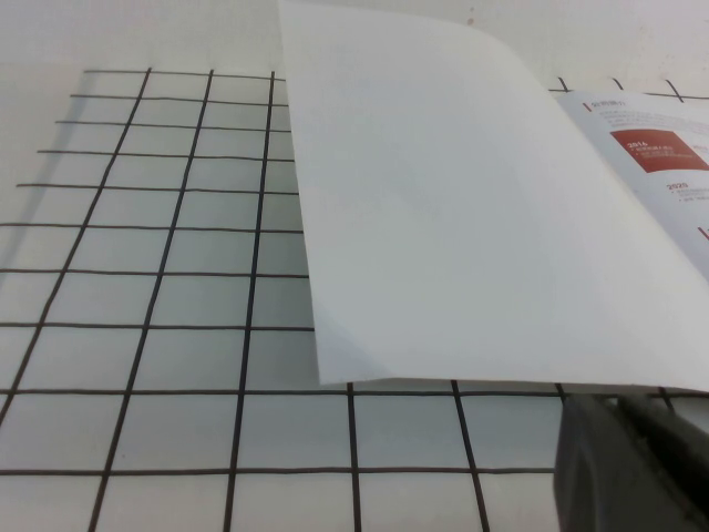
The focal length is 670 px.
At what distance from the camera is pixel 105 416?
0.27 meters

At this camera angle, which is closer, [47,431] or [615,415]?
[615,415]

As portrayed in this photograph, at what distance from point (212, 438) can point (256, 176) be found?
0.20 meters

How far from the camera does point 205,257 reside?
13.67 inches

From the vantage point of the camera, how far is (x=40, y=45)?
1.651ft

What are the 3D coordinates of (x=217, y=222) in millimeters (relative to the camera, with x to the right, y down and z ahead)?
(-74, -29, 372)

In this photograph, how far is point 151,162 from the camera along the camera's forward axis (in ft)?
1.36

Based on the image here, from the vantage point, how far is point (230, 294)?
12.88 inches

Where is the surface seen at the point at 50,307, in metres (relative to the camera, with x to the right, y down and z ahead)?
(-0.139, 0.015, 0.312)

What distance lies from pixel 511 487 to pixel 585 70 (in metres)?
0.41

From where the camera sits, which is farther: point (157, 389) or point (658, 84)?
point (658, 84)

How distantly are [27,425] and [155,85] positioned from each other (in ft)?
1.02

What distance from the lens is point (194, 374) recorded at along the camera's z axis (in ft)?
0.94

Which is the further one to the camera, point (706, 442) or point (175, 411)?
point (175, 411)

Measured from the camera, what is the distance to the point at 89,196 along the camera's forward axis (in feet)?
1.25

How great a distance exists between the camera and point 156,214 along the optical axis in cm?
37.4

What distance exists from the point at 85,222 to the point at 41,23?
0.22 metres

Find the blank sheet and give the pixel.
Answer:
[465, 200]
